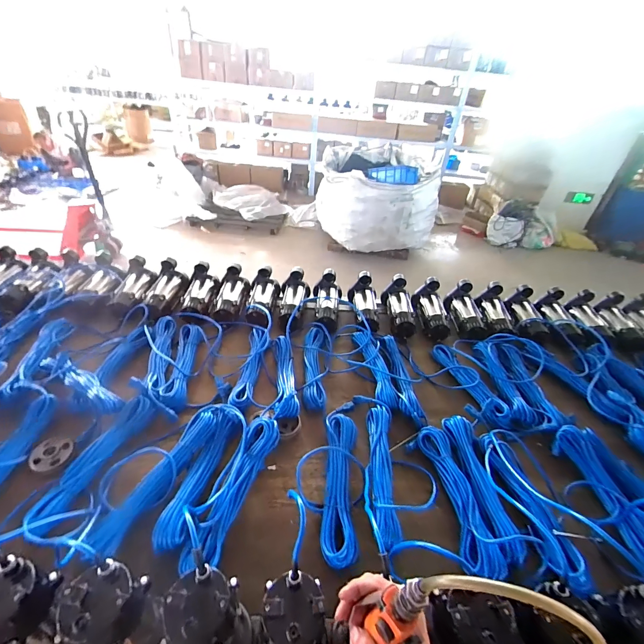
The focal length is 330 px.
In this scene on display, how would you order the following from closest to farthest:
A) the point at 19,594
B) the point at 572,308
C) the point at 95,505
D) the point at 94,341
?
the point at 19,594 → the point at 95,505 → the point at 94,341 → the point at 572,308

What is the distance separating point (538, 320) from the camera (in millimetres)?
1464

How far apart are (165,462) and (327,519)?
0.400 m

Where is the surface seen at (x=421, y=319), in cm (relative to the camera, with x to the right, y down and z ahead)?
(43.8, -1.3, 144.6)

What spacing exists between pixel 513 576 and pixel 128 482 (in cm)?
87.3

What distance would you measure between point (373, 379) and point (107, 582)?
831mm

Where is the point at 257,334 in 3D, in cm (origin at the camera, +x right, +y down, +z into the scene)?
(-23.0, 4.5, 117.3)

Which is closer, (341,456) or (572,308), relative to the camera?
(341,456)

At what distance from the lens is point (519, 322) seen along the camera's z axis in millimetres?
1398

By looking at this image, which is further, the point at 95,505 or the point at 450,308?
the point at 450,308

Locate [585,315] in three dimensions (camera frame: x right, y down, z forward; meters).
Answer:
(1.290, -0.034, 1.603)

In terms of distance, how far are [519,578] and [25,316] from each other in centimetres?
162.3

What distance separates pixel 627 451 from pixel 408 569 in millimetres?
960

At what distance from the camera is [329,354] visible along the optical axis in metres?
1.183

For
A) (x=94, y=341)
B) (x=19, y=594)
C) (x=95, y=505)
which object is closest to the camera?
(x=19, y=594)

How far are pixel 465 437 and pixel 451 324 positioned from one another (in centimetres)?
59.5

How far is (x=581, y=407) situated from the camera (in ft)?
3.878

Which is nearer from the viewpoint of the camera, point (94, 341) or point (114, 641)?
point (114, 641)

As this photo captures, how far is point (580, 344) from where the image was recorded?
4.564ft

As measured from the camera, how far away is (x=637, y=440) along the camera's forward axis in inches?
40.52

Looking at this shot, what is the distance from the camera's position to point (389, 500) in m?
0.771

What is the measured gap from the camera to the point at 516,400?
3.563 feet

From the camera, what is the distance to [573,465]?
0.965m
